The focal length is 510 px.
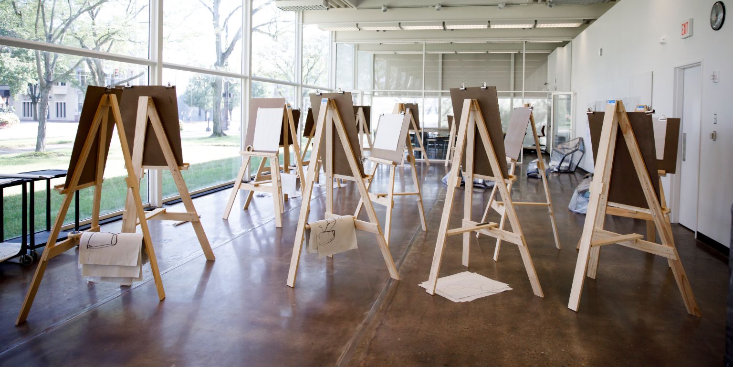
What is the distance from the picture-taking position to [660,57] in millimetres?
6703

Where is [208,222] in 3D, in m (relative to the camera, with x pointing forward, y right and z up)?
(5.69, -1.75, -0.43)

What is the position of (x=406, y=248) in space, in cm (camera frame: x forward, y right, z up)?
(472, 37, -60)

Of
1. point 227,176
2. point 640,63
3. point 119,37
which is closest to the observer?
point 119,37

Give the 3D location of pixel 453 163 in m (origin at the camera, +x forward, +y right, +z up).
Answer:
(3.64, 0.61, 0.14)

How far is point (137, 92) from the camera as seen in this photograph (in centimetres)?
411

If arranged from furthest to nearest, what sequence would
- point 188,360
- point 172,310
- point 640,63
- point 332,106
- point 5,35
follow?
point 640,63 > point 5,35 > point 332,106 > point 172,310 > point 188,360

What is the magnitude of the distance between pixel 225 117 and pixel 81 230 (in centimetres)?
381

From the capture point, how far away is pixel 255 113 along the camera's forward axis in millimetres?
6406

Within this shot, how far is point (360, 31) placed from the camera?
1379 cm

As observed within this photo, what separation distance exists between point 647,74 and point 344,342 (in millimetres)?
6378

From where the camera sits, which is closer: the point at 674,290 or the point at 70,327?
the point at 70,327

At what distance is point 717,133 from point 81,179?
5.49 m

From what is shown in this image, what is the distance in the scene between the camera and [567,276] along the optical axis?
3920 mm

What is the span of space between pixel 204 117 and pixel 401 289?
5702 millimetres

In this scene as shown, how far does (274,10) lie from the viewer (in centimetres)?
1034

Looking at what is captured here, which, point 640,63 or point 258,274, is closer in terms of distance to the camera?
point 258,274

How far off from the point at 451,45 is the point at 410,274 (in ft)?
39.1

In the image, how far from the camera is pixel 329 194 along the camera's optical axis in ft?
13.1

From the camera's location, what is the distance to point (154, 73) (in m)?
6.50

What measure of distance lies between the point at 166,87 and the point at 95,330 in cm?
191

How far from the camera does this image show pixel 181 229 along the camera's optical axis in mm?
5312

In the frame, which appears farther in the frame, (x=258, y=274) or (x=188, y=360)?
(x=258, y=274)
